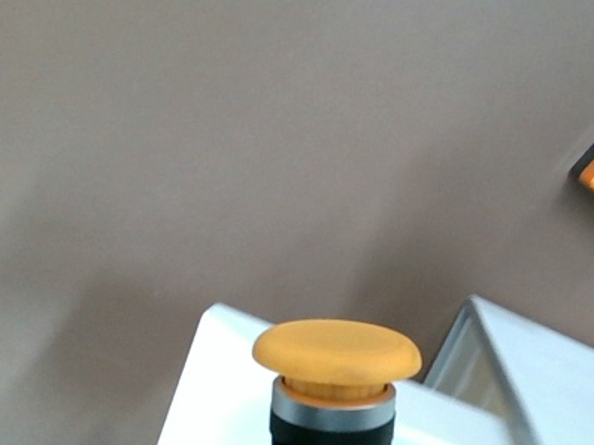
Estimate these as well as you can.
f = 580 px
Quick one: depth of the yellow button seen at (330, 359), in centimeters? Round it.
13 cm
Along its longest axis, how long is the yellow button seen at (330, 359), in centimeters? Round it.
4 cm
